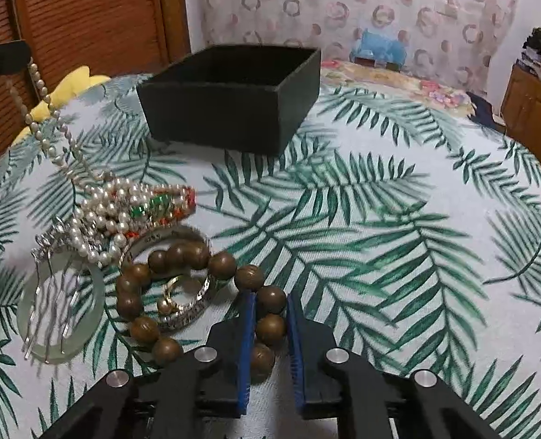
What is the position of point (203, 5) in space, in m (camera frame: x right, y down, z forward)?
(-0.536, -1.730, 1.780)

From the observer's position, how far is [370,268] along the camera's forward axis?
0.15 metres

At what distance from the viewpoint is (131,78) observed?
401 mm

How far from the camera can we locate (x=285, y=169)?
204mm

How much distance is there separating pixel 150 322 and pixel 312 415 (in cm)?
8.5

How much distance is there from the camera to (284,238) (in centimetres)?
16.2

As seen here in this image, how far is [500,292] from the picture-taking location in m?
0.13

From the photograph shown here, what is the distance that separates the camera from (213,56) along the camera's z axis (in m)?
0.28

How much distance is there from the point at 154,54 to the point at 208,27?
110.6 centimetres

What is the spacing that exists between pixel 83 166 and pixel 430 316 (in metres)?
0.30

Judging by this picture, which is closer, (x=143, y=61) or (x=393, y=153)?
(x=393, y=153)

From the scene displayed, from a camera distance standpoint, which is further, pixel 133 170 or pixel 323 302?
pixel 133 170

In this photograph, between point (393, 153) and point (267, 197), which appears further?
point (393, 153)

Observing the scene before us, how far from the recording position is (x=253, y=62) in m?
0.28

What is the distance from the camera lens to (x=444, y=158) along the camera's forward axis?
0.21 m

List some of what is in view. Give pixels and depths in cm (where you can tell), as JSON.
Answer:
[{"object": "silver hair comb", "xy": [49, 288], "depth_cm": 14.2}, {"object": "black box", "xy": [226, 102], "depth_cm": 18.9}, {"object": "pale bangle", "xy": [63, 311]}, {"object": "pearl necklace", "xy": [98, 221]}, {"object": "wooden bead bracelet", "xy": [179, 297]}]

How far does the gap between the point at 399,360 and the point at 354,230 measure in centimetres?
7.9

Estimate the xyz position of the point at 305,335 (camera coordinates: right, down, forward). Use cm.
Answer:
(1.2, 3.7, 8.7)
